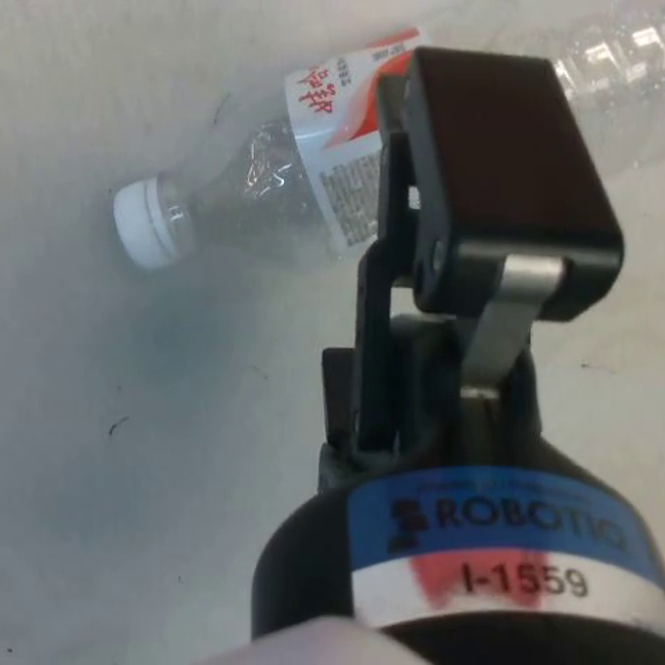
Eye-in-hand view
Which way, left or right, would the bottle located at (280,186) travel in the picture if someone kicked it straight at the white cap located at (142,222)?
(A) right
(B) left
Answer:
B
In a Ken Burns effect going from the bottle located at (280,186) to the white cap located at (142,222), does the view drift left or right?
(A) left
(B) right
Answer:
A
